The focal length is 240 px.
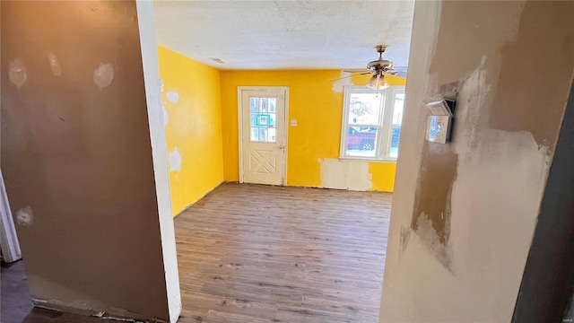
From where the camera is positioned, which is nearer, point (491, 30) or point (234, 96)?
point (491, 30)

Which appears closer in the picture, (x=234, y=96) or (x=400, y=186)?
(x=400, y=186)

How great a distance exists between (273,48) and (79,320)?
303 cm

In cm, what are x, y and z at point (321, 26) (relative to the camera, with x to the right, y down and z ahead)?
(30, -118, 213)

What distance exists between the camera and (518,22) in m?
0.51

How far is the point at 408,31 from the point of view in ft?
7.37

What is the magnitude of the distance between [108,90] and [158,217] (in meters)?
0.76

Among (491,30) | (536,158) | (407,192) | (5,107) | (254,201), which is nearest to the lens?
(536,158)

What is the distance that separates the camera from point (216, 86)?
4555 mm

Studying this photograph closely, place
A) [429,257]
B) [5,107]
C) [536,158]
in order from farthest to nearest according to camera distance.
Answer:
[5,107], [429,257], [536,158]

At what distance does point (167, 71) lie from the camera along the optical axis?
304cm

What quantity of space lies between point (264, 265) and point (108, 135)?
1720 millimetres

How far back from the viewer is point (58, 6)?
1.24 metres

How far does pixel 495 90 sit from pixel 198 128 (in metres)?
3.89

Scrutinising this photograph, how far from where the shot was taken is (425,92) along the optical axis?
93 cm

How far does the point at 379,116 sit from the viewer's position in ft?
14.4

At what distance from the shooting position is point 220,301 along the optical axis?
192 centimetres

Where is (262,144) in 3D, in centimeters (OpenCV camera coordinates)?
(-49, -35, 484)

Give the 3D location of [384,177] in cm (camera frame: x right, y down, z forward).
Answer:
(182, 29, 456)

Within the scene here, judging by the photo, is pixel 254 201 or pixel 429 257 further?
pixel 254 201

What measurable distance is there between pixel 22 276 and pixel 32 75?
185 centimetres

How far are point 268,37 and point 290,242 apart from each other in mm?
2220

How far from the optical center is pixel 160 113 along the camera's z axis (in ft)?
4.66
